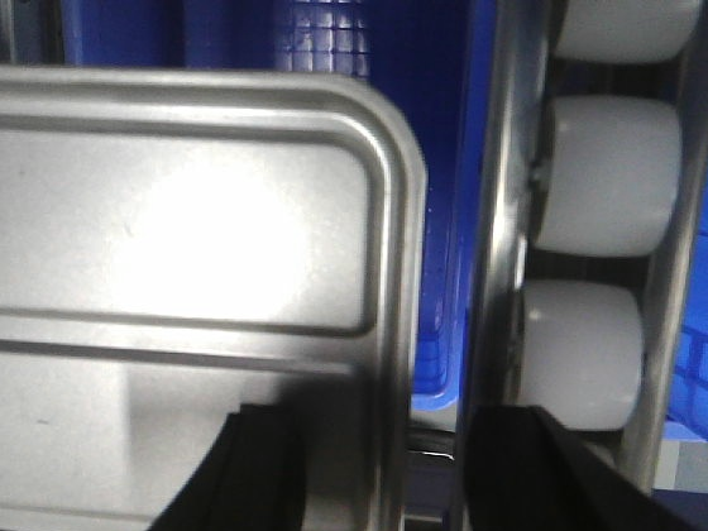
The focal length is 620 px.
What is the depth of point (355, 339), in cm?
12.3
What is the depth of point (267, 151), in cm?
11.4
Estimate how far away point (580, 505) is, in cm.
8.1
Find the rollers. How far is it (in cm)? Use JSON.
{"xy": [588, 354], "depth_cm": 12.9}
